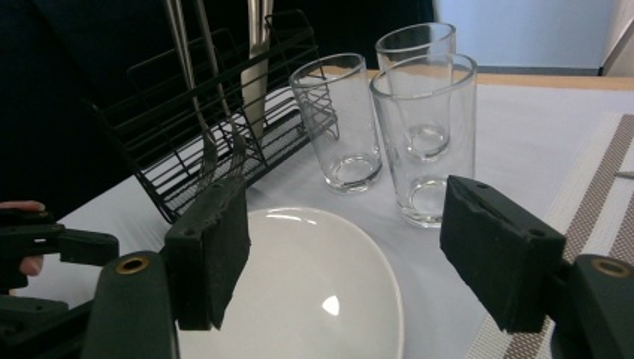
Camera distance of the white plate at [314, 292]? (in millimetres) 223 millimetres.
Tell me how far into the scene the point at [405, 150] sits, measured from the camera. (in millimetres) 206 millimetres.
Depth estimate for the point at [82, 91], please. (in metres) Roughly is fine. 0.97 metres.
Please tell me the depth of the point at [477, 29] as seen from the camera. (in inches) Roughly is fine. 64 inches.
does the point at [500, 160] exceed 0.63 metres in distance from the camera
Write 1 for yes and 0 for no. 0
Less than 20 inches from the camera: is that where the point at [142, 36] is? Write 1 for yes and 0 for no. 0
